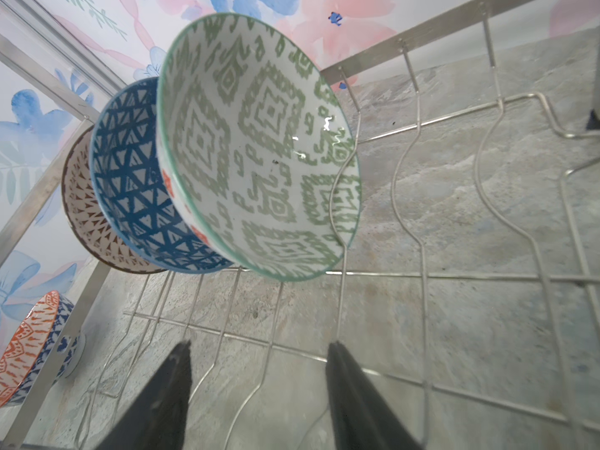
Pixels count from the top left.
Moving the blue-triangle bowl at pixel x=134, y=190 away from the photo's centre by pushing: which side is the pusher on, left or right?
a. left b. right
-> b
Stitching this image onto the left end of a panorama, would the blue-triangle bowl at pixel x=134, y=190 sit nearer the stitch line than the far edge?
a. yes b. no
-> b
